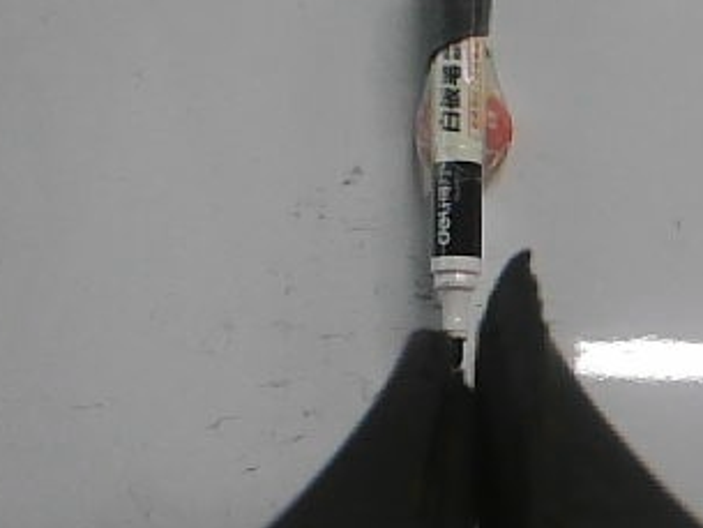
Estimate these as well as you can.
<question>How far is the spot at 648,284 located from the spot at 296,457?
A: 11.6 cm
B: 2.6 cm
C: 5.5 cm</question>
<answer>A</answer>
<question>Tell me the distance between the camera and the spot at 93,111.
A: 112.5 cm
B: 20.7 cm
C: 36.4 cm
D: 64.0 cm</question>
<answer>C</answer>
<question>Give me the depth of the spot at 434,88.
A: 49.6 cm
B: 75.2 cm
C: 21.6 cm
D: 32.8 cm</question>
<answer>D</answer>
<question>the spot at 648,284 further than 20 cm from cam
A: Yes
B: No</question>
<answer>A</answer>
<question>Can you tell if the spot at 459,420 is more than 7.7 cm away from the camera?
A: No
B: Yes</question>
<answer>B</answer>
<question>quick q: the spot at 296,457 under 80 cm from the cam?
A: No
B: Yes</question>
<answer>B</answer>
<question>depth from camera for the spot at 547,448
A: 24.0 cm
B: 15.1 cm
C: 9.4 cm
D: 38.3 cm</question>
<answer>C</answer>
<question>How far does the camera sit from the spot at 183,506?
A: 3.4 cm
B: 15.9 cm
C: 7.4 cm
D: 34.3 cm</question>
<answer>D</answer>
